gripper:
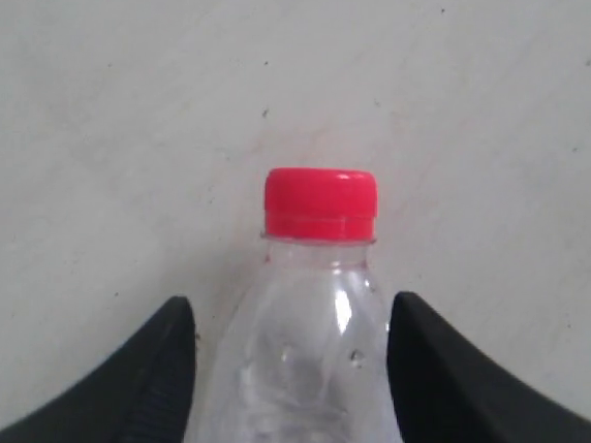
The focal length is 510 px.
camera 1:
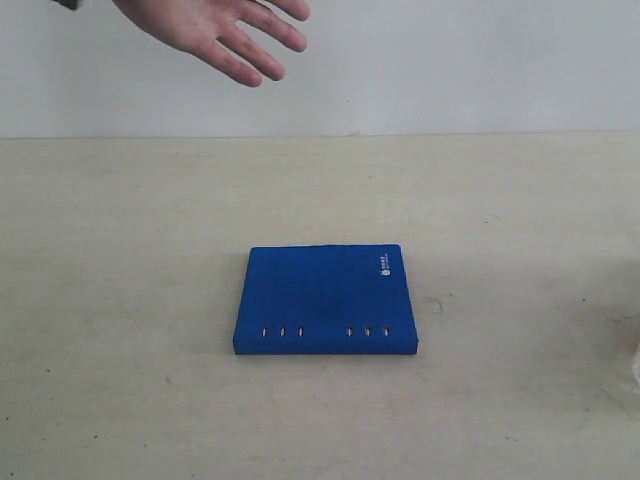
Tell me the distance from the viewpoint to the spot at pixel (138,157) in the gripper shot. 18.3 cm
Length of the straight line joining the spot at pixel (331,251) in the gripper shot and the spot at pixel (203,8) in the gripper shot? 9.6 cm
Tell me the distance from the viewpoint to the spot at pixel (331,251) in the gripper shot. 16.4 cm
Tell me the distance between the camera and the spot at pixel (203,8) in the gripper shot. 17.6 cm
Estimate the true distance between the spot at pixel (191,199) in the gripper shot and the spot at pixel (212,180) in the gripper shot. 1.0 cm
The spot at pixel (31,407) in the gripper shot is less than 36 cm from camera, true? Yes
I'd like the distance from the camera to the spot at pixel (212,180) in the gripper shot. 17.8 cm
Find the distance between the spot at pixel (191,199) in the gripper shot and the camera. 18.0 cm
